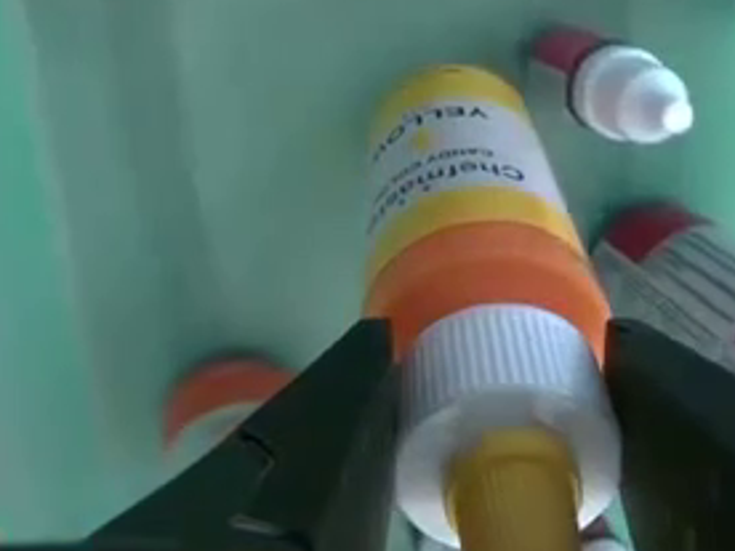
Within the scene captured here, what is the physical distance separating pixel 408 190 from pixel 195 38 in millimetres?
68

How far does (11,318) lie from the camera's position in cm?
18.8

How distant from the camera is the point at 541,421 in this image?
3.65 inches

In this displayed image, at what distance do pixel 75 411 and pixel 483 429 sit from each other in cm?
13.1

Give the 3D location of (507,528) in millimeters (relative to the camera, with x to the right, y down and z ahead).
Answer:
(14, 24, 85)

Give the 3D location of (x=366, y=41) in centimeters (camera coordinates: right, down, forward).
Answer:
(0.0, -4.9, 18.0)

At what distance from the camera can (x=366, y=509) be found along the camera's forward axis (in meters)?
0.079

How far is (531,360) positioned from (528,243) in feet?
0.073

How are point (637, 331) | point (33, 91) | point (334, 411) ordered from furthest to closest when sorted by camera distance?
point (33, 91)
point (637, 331)
point (334, 411)

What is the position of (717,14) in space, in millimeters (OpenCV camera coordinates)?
(82, -61, 193)

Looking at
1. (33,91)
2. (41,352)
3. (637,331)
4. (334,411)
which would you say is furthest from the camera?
(41,352)

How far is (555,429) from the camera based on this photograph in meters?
0.093

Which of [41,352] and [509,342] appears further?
[41,352]

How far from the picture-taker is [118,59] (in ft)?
0.566

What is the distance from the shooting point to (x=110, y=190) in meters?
0.182

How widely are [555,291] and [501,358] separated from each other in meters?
0.015

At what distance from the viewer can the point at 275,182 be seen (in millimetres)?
188

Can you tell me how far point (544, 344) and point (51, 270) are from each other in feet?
0.404

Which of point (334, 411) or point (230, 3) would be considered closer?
point (334, 411)

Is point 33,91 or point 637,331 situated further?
point 33,91

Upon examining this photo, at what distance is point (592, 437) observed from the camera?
0.305ft

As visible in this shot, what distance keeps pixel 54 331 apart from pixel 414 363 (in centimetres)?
11.5

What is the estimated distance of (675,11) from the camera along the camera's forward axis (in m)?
0.191
